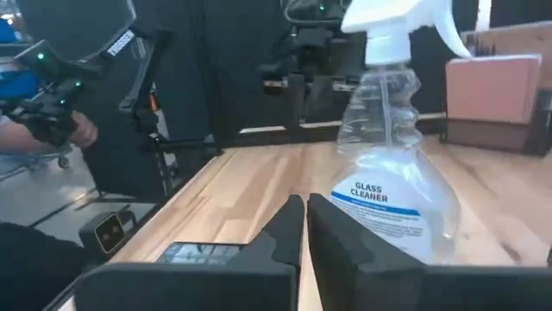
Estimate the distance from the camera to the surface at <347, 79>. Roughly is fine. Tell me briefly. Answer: Its depth is about 18 inches.
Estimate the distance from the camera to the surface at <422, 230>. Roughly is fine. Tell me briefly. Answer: It's roughly 8 inches from the lens.
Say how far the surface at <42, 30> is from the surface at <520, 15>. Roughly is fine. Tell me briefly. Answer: Best guess: 88 inches.
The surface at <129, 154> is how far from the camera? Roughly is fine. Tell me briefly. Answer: Its depth is about 81 inches.
